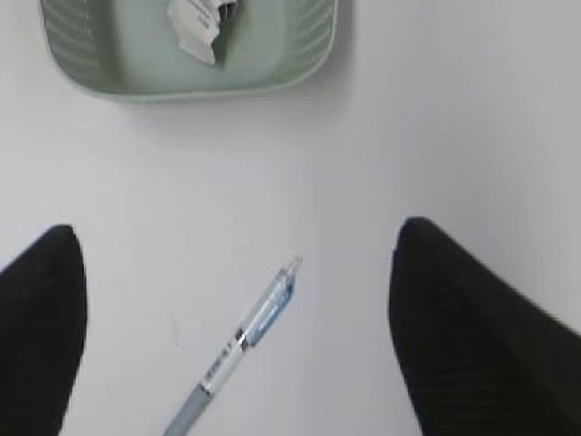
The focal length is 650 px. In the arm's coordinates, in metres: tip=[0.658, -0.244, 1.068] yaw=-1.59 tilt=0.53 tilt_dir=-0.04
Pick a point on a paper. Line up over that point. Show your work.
Paper: pixel (202, 1)
Going straight down, the gripper lands at: (229, 222)
Error right in the picture ≈ -0.016 m
Error up in the picture ≈ 0.131 m
Picture right, in the arm's axes = (cos(yaw), sin(yaw)) = (cos(-1.59), sin(-1.59)) = (-0.019, -1.000)
Picture up, in the arm's axes = (-sin(yaw), cos(yaw)) = (1.000, -0.019)
Move = error right · picture right + error up · picture up = -0.016 · (-0.019, -1.000) + 0.131 · (1.000, -0.019) = (0.131, 0.014) m
Target = tip + move = (0.658, -0.244) + (0.131, 0.014) = (0.789, -0.230) m
Distance to move = √(0.131² + 0.014²) = 0.132 m
Lined up before the move (within 0.02 m)? 0.132 ≥ 0.02, so no
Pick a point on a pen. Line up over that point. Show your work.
Pen: pixel (277, 297)
Going straight down, the gripper lands at: (229, 222)
Error right in the picture ≈ 0.028 m
Error up in the picture ≈ -0.044 m
Picture right, in the arm's axes = (cos(yaw), sin(yaw)) = (cos(-1.59), sin(-1.59)) = (-0.019, -1.000)
Picture up, in the arm's axes = (-sin(yaw), cos(yaw)) = (1.000, -0.019)
Move = error right · picture right + error up · picture up = 0.028 · (-0.019, -1.000) + (-0.044) · (1.000, -0.019) = (-0.045, -0.027) m
Target = tip + move = (0.658, -0.244) + (-0.045, -0.027) = (0.613, -0.271) m
Distance to move = √((-0.045)² + (-0.027)²) = 0.052 m
Lined up before the move (within 0.02 m)? 0.052 ≥ 0.02, so no
